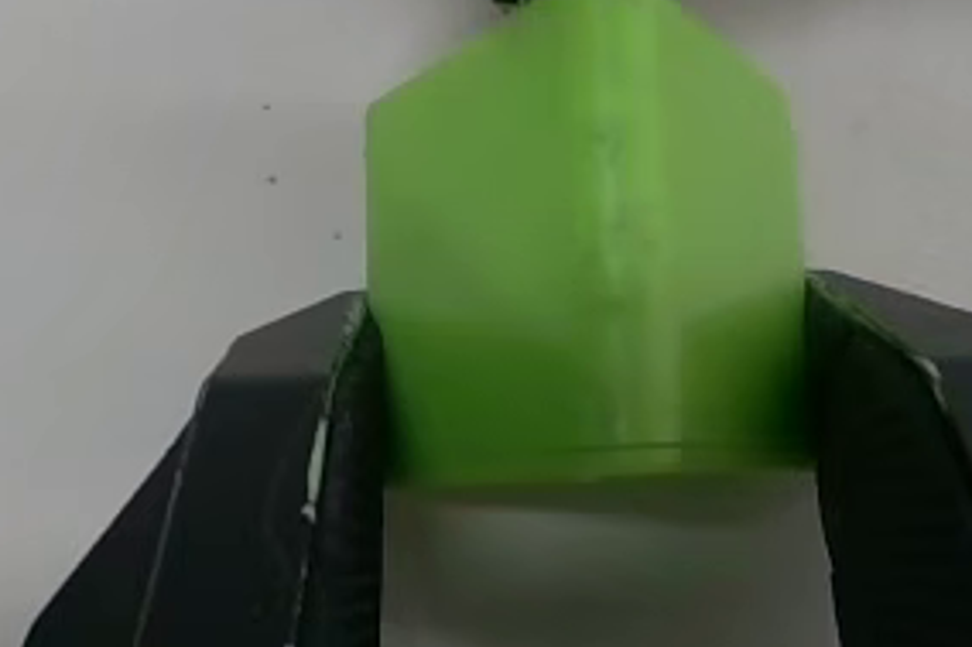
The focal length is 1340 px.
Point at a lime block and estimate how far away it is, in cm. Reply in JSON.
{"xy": [586, 241], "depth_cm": 7.7}
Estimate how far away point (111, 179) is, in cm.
10.9
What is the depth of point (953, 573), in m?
0.07
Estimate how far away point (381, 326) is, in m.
0.09
